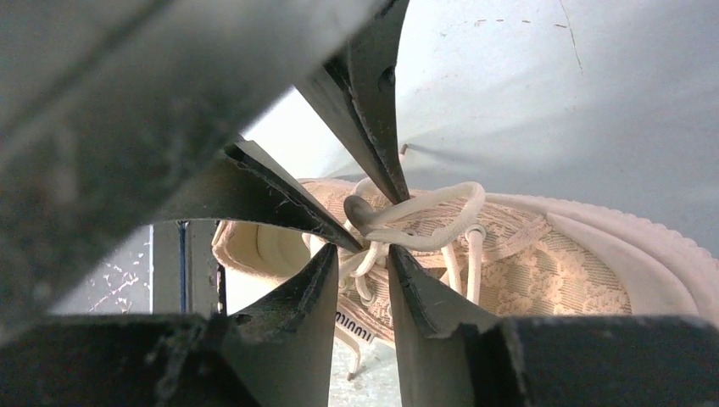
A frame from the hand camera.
Along where the gripper points, the separation between its tips and the thin dark scratch near 575,51 is 0.104m.
The left/right displacement of the thin dark scratch near 575,51 relative to the tool tip is 0.114m right.
I need to move sideways to line up with the shoe, and the move is 0.081m right.
